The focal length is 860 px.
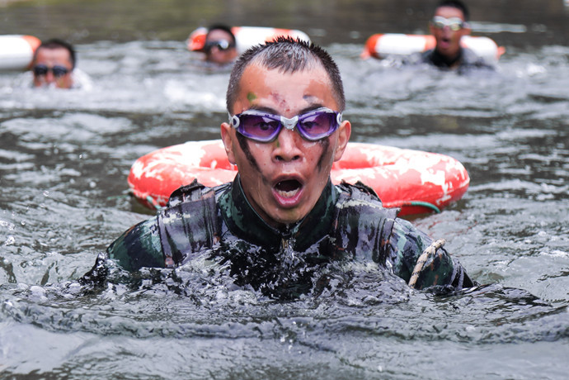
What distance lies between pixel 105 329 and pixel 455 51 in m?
7.94

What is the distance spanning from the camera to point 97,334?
307 centimetres

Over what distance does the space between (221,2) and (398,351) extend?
63.3ft

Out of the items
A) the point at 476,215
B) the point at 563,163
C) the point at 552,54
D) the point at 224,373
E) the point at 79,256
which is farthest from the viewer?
the point at 552,54

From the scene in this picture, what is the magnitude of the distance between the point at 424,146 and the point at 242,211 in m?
4.38

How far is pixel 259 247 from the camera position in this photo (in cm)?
309

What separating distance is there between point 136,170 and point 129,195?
0.43 meters

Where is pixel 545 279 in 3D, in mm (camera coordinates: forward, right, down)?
(4224, 1278, 437)

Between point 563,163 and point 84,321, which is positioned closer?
point 84,321

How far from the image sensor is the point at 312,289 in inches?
125

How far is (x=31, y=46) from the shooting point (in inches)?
410

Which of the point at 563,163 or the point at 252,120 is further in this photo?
the point at 563,163

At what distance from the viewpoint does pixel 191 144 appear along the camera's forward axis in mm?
5440

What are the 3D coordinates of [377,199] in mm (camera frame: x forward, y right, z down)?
(3205, 346, 35)

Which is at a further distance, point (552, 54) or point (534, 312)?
point (552, 54)

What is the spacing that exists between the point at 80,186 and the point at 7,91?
11.9 ft

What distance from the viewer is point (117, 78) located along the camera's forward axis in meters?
10.1

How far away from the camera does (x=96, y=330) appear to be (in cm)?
309

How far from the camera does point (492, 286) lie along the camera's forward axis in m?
3.24

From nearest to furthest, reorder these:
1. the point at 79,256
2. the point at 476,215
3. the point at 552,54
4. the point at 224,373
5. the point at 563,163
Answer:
the point at 224,373 < the point at 79,256 < the point at 476,215 < the point at 563,163 < the point at 552,54

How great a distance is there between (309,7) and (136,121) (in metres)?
13.4

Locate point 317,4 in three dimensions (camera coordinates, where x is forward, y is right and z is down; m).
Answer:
(21.93, 0.84, -4.77)

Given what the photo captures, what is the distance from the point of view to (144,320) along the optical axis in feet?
10.3
